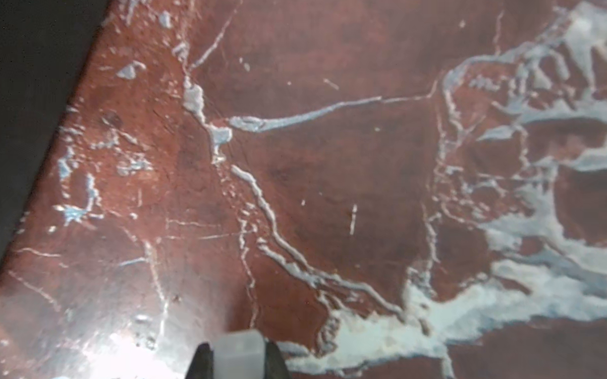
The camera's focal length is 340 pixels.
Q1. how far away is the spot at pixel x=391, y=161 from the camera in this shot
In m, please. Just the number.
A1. 0.109

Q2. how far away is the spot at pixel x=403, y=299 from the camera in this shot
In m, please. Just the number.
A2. 0.111

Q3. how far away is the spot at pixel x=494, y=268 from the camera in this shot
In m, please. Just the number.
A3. 0.112

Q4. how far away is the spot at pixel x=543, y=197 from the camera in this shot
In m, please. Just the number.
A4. 0.112

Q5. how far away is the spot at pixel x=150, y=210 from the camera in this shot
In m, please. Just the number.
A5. 0.105

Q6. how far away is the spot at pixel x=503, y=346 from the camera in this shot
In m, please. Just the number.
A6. 0.113

